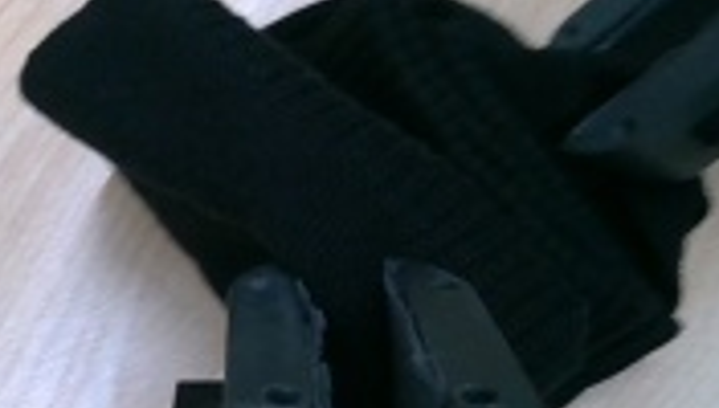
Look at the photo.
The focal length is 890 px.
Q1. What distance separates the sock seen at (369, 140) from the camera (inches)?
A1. 4.1

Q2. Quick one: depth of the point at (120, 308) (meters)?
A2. 0.163

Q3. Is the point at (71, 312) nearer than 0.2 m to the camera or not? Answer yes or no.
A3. Yes

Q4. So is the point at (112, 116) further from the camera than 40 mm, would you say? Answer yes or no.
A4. Yes

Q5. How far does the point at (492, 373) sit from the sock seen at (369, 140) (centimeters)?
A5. 3.6

